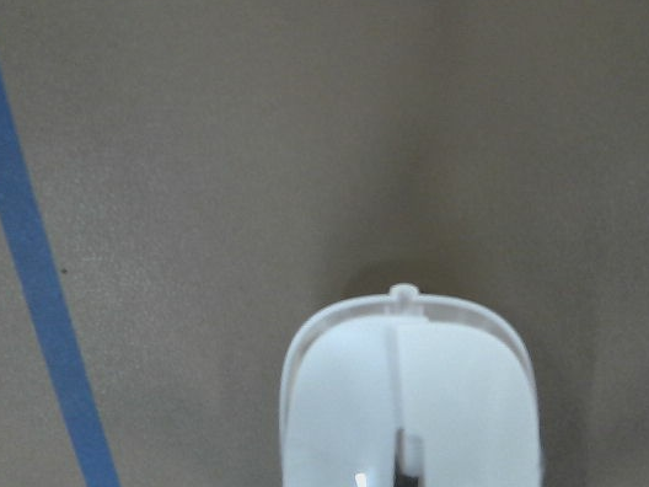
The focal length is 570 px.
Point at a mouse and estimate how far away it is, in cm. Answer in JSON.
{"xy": [407, 403], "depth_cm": 13.5}
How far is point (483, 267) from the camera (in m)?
0.137
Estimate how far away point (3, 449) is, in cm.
16.9
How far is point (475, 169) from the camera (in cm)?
12.8
